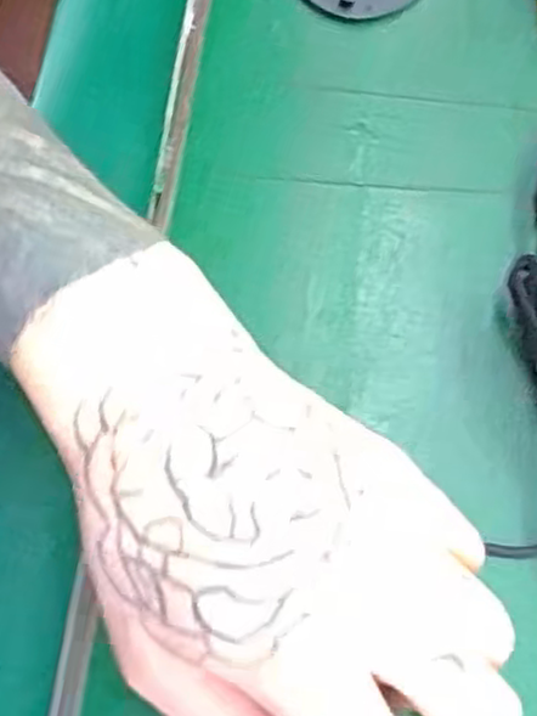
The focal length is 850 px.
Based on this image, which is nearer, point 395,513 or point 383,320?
point 395,513

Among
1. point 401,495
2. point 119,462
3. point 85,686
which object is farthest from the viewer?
point 85,686

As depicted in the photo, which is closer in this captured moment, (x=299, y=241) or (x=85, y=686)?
(x=85, y=686)

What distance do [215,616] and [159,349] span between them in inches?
2.48

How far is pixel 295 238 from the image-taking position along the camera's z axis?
1.008 ft

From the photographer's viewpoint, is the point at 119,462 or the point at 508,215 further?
the point at 508,215

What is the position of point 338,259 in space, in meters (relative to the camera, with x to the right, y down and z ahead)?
(0.025, -0.035, 0.305)

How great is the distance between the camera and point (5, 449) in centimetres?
26.5

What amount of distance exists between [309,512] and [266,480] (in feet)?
0.041

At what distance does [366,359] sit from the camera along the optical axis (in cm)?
29.4

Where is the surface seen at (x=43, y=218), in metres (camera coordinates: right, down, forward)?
(-0.058, -0.036, 0.220)

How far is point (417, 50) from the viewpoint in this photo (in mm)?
335

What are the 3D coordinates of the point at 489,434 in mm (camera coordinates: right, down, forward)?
(76, 26, 294)

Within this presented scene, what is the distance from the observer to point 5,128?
0.789 ft

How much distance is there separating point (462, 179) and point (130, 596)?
0.643ft

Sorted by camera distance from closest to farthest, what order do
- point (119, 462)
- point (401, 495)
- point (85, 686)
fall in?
point (119, 462), point (401, 495), point (85, 686)

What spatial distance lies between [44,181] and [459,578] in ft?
0.497

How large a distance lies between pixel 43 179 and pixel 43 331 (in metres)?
0.047

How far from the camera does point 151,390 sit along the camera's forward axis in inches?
8.09

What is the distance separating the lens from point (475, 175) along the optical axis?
12.44 inches

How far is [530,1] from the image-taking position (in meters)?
0.349

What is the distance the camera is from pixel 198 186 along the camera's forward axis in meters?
0.317

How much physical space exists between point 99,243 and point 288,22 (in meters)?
0.169
